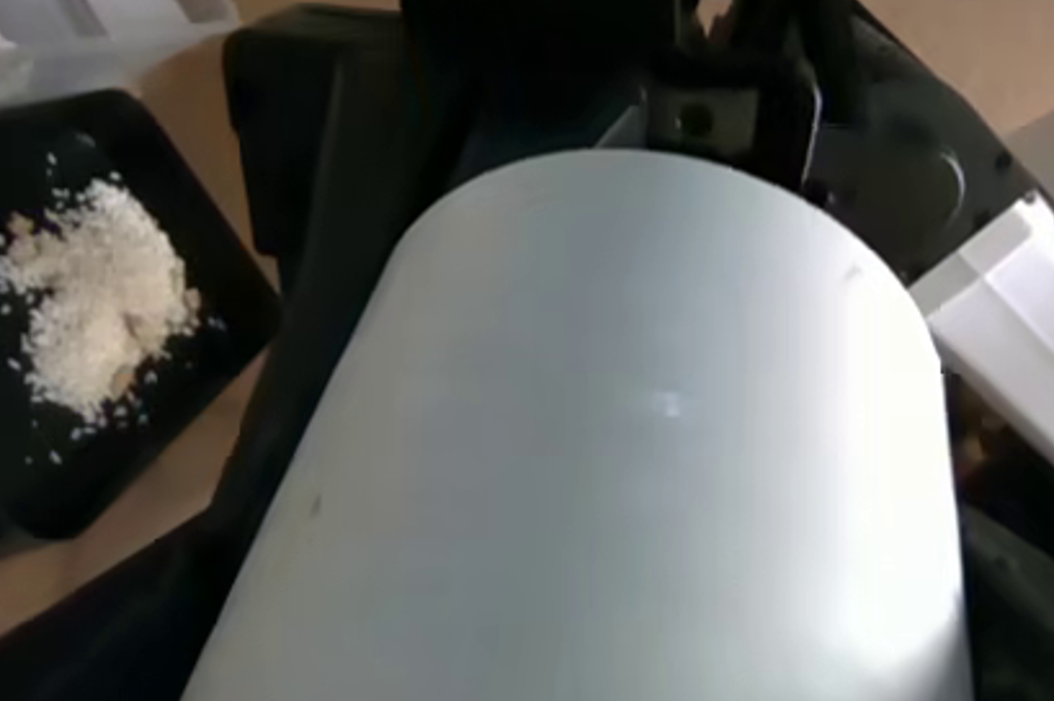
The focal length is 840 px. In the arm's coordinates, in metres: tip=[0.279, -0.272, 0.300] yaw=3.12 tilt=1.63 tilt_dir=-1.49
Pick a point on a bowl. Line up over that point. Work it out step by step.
Bowl: at (622, 439)
Where the gripper would land: (567, 557)
Offset right in the picture ≈ -0.020 m, after correcting for the viewing angle (in raw pixels, the point is right of the landing spot)
Offset up in the picture ≈ -0.017 m, after correcting for the viewing angle (in raw pixels, the point is above the landing spot)
Picture right, in the arm's axes = (cos(yaw), sin(yaw)) = (cos(3.12), sin(3.12)) = (-1.000, 0.022)
Picture up, in the arm's axes = (-sin(yaw), cos(yaw)) = (-0.022, -1.000)
Move = offset right * picture right + offset up * picture up = -0.020 * (-1.000, 0.022) + (-0.017) * (-0.022, -1.000) = (0.020, 0.017) m
Goal = tip + move = (0.279, -0.272) + (0.020, 0.017) = (0.299, -0.255) m
Length of the move = sqrt(0.020^2 + 0.017^2) = 0.026 m
Already lined up (within 0.02 m)? 0.026 >= 0.02, so no
